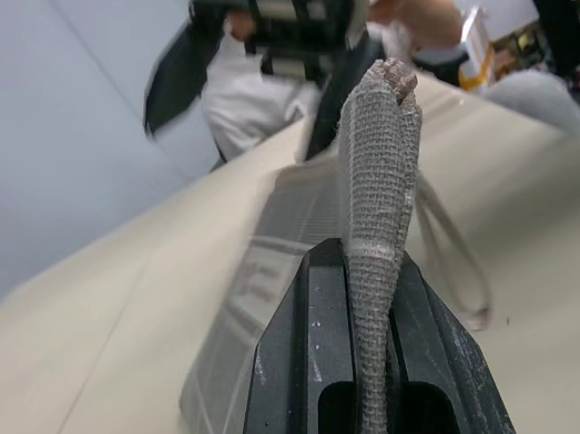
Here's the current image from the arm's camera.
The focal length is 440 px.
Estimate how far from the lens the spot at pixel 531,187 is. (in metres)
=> 0.234 m
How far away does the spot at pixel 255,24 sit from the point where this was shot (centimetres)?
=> 20.4 cm
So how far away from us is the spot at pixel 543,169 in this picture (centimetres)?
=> 24.3 cm
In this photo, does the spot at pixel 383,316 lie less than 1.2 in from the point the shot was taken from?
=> nope
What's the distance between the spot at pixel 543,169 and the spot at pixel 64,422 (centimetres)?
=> 35.3 cm
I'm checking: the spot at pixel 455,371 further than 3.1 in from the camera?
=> nope
